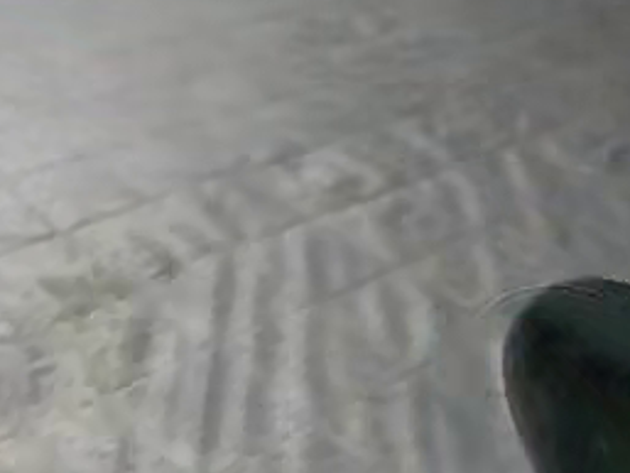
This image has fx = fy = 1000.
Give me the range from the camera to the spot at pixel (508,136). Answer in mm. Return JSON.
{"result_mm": 1057}
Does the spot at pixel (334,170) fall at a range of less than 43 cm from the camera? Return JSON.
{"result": false}
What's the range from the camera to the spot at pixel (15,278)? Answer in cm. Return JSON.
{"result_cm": 75.9}
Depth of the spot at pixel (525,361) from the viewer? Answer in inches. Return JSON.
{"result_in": 4.1}
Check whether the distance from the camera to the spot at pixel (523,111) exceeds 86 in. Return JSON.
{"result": false}
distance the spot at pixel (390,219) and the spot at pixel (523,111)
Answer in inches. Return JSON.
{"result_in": 11.2}
